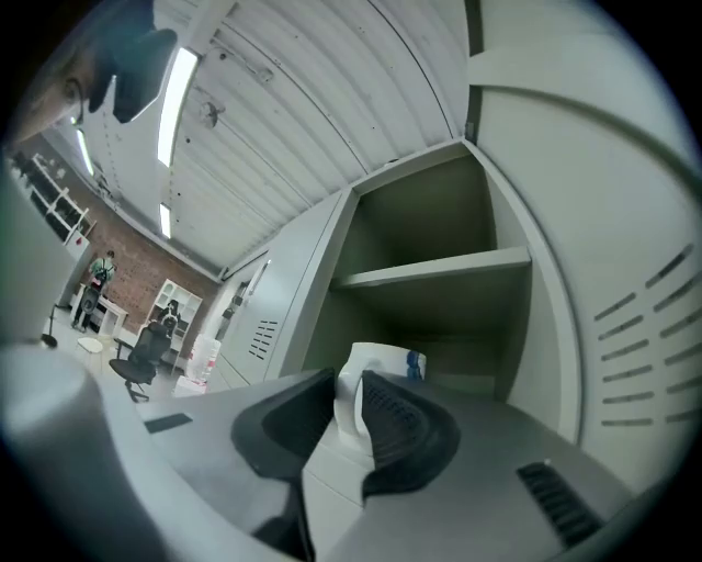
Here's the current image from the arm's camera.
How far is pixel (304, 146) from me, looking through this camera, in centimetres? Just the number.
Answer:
112.4
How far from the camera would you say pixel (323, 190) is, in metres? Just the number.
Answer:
1.508
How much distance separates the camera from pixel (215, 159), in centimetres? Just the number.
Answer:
123.3
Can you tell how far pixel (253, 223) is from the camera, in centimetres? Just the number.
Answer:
210.8
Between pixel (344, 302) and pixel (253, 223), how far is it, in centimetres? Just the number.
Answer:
246.9
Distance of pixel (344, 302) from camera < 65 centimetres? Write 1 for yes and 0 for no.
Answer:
1
